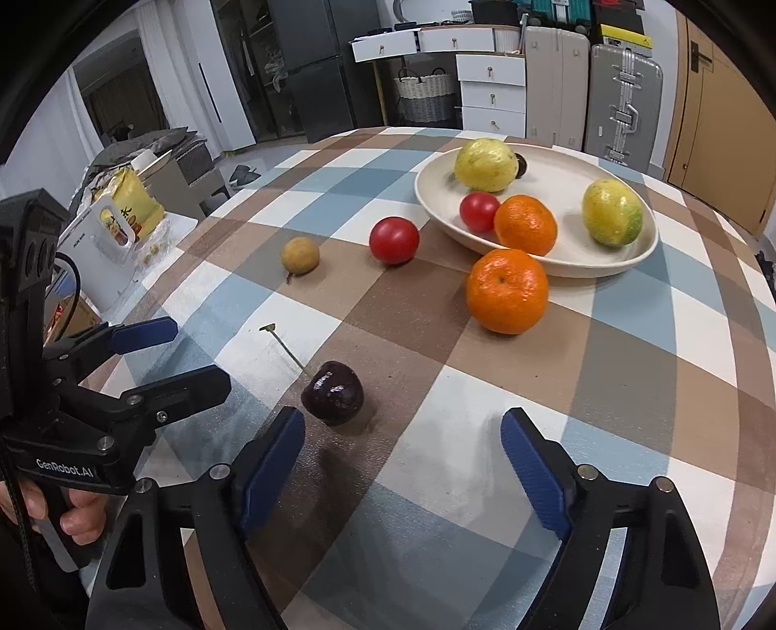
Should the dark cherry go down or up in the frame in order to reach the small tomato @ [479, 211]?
Up.
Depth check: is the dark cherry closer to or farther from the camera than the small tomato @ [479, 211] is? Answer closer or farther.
Closer.
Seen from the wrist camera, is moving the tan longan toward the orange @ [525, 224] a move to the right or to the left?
Right.
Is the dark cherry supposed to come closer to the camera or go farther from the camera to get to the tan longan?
Farther.
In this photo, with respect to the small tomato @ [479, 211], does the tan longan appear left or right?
Left.
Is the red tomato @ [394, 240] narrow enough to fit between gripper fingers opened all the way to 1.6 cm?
No.
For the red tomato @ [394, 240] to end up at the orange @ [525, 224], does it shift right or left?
Right.
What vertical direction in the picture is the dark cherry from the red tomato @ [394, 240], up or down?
Down.
